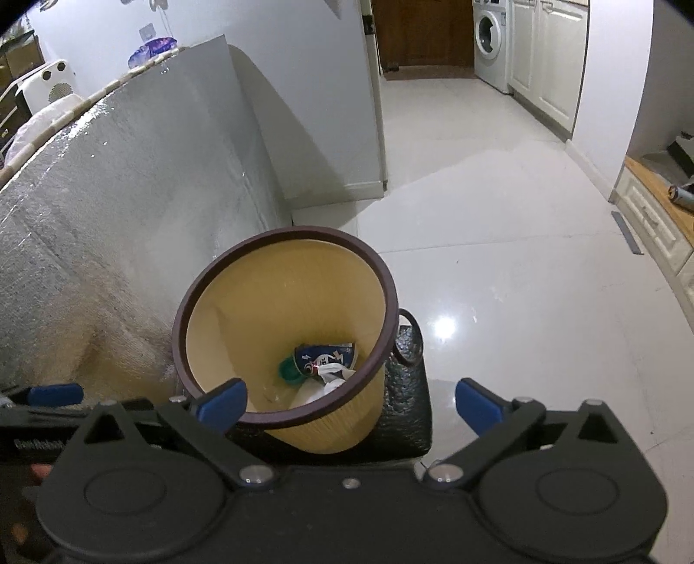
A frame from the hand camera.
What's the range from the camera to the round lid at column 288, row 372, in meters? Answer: Close to 0.542 meters.
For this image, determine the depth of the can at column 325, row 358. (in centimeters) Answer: Estimated at 49.5 centimeters.
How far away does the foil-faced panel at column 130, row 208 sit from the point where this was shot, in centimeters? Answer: Depth: 36.4 centimeters.
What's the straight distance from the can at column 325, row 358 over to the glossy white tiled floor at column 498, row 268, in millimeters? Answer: About 704 millimeters.
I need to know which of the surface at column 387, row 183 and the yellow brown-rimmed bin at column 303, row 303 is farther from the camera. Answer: The surface at column 387, row 183.
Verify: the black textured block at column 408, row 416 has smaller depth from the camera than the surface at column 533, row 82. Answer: yes
